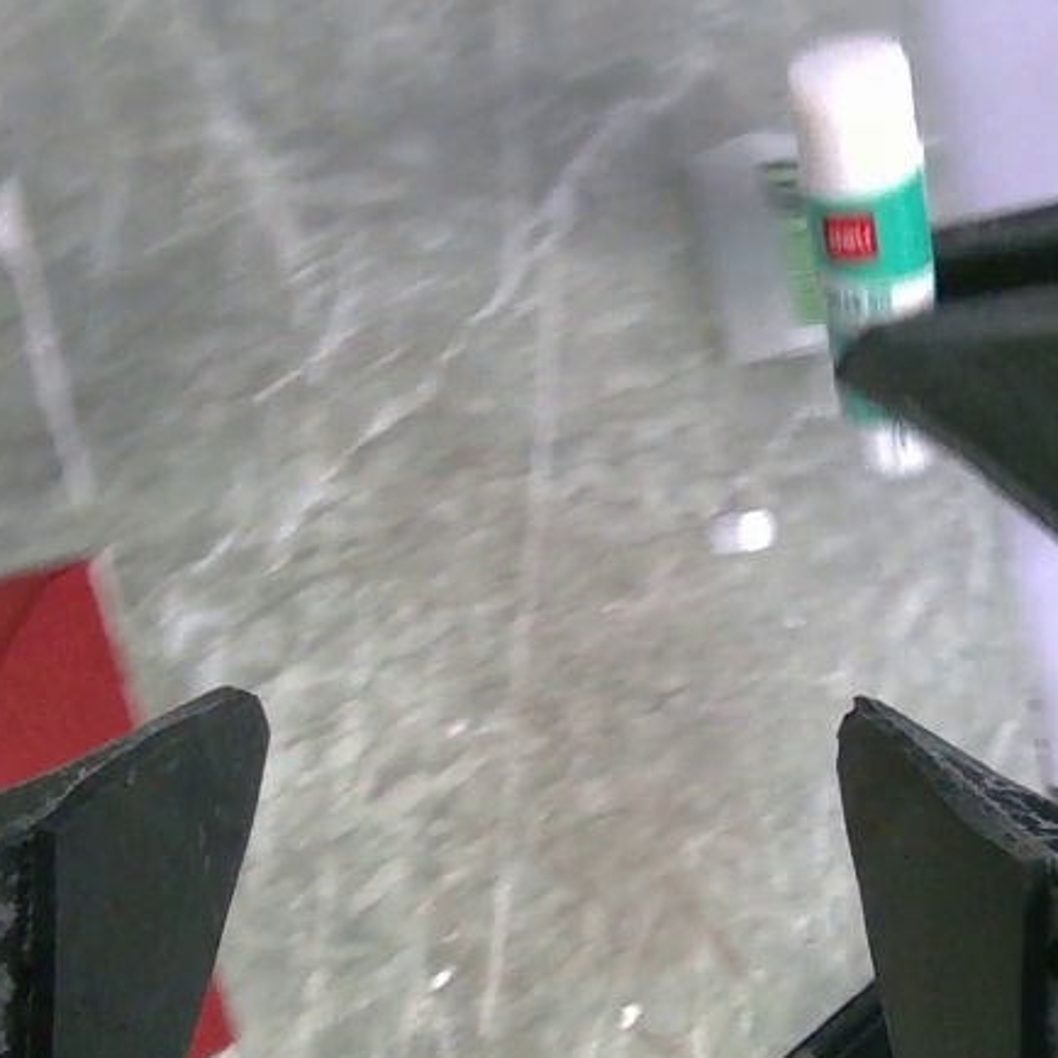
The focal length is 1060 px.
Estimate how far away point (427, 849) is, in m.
0.402
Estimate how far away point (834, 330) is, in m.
0.176
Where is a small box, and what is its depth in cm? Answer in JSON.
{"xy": [754, 254], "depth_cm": 51.3}
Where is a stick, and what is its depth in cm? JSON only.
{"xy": [859, 193], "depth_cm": 15.6}
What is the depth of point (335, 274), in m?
0.390
